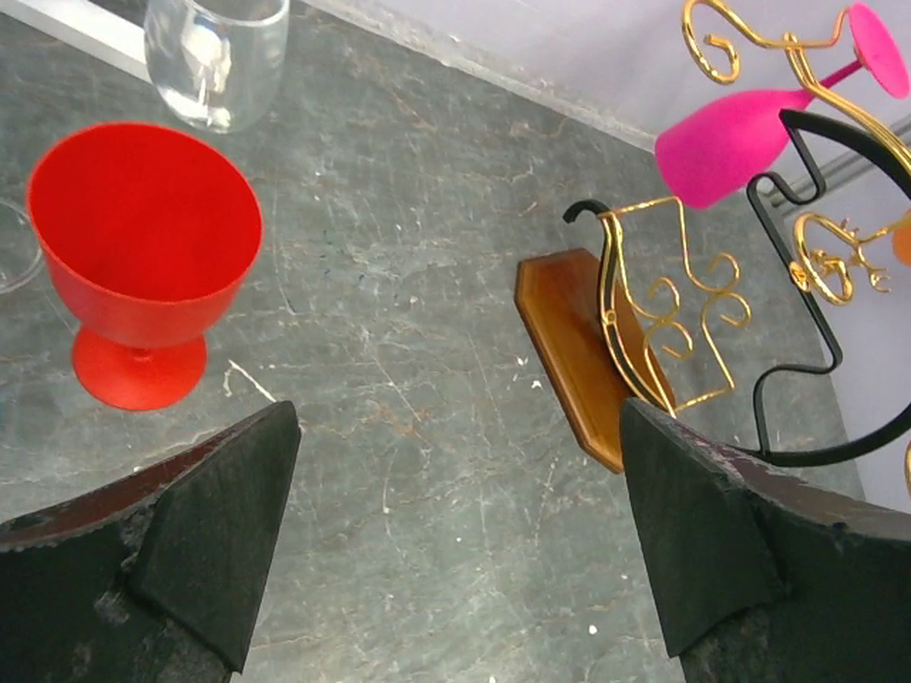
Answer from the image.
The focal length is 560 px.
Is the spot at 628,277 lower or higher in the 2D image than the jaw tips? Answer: In the 2D image, the spot at 628,277 appears higher than the jaw tips.
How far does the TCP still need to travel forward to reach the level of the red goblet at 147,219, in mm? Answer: The red goblet at 147,219 is 143 millimetres ahead.
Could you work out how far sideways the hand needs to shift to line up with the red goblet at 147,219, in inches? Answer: That's 6.1 inches to the left.
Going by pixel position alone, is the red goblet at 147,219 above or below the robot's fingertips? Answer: The red goblet at 147,219 appears above the robot's fingertips in the photo.
